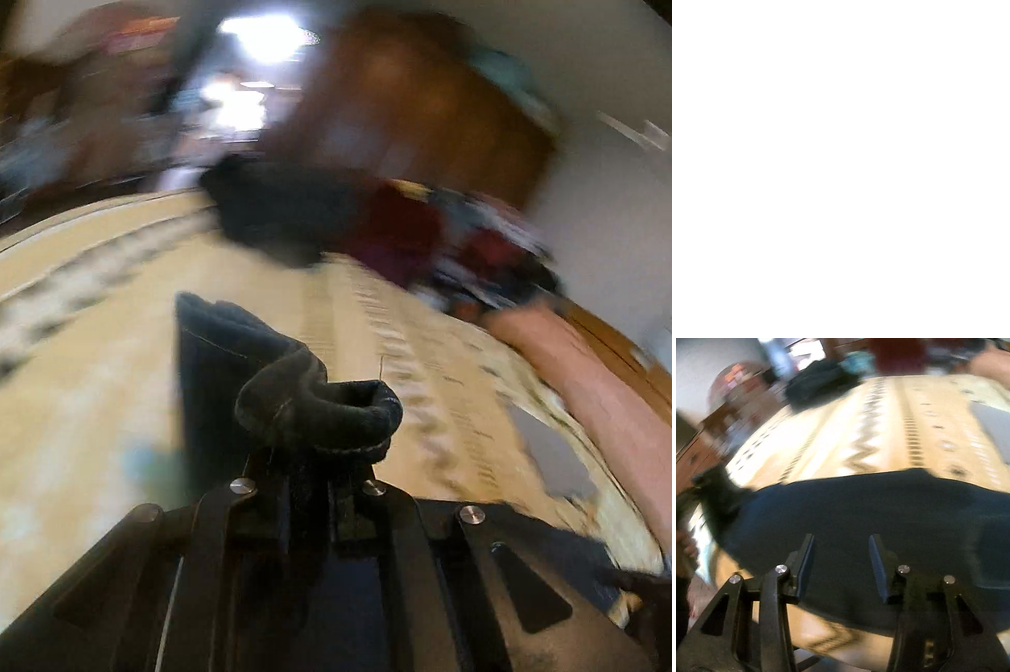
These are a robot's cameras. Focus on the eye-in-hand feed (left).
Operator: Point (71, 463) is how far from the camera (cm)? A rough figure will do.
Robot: Depth: 15 cm.
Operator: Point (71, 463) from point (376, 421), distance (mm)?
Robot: Somewhere around 211 mm.
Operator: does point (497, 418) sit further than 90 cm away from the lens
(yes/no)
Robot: no
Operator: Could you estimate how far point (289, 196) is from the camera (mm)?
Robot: It's 730 mm away.
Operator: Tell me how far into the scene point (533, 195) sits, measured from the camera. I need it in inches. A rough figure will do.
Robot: 83 in or so.
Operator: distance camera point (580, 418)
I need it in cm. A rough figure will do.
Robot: Depth: 89 cm.
